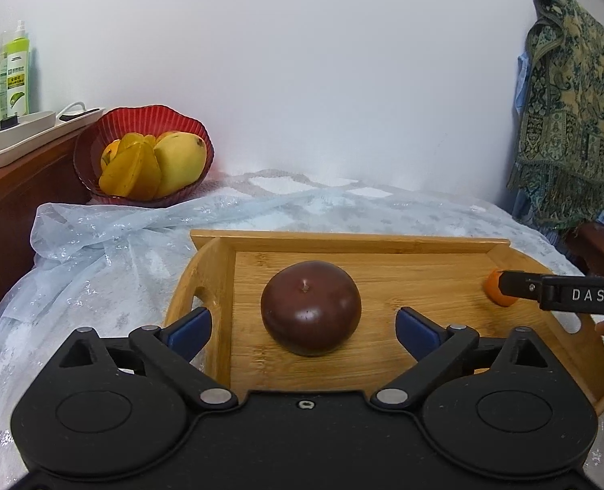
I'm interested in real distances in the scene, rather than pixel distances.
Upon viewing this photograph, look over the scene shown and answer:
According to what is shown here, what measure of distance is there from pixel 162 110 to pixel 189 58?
0.373 feet

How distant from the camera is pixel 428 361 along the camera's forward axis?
7.4 centimetres

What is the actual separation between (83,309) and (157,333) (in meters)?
0.169

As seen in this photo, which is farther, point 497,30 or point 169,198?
point 497,30

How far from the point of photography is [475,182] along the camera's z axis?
0.664 metres

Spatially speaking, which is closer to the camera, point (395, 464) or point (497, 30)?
point (395, 464)

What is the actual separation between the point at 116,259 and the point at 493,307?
372mm

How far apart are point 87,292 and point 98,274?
0.079 ft

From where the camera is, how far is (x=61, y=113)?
37.5 cm

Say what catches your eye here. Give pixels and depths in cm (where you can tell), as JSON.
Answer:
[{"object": "patterned shawl", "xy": [569, 116]}, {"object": "tangerine", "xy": [493, 291]}, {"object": "red ribbed bowl", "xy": [146, 120], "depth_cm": 43.7}, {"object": "dark brown-purple round fruit", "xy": [311, 307], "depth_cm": 17.7}, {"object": "wooden tray", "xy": [347, 240], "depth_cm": 29.4}, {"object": "mango", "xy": [180, 160], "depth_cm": 36.0}]

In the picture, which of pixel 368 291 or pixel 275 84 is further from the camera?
pixel 275 84

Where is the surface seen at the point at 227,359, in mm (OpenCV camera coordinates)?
(-48, 74, 179)

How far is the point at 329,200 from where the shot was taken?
1.474 ft

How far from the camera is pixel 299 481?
39mm

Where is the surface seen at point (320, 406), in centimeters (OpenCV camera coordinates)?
(0.4, 3.5, 5.9)

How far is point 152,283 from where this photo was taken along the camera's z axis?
236 mm

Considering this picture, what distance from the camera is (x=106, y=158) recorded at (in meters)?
0.350

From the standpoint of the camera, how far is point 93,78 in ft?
1.379
